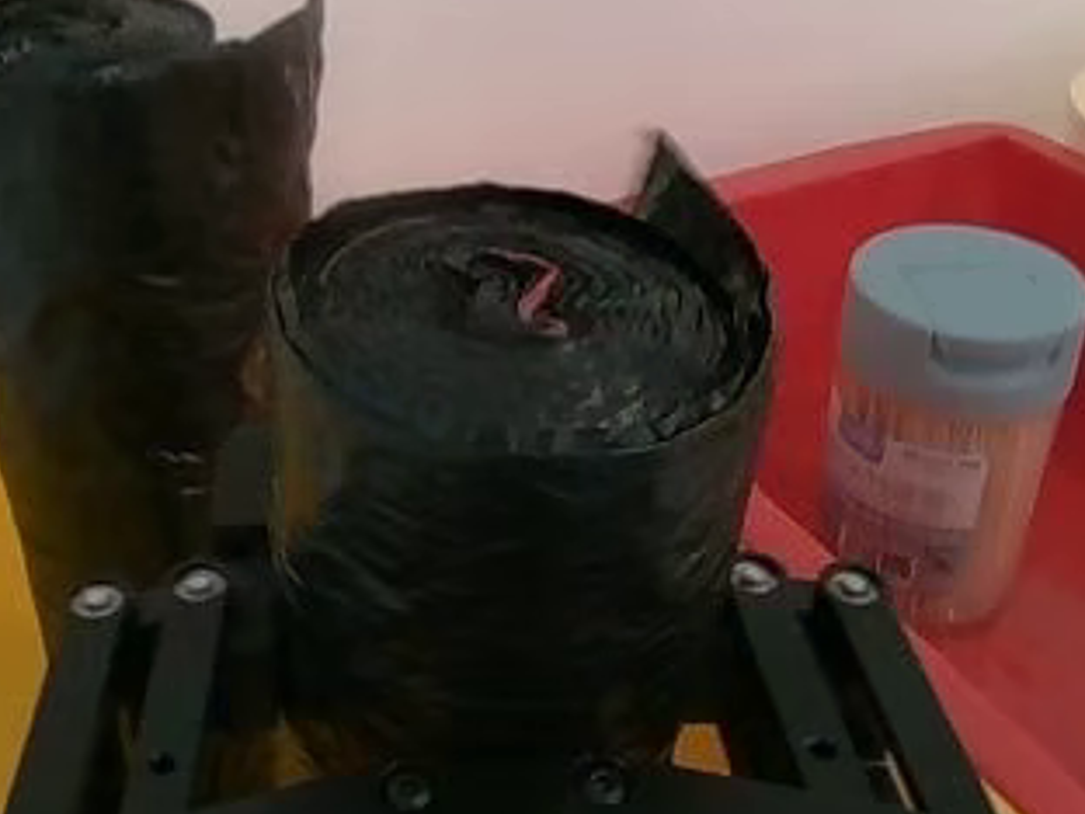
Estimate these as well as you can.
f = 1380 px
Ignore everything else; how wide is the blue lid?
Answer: Edge to edge, the blue lid spans 4.9 cm.
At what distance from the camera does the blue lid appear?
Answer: By my estimate, the blue lid is 28.4 cm from the camera.
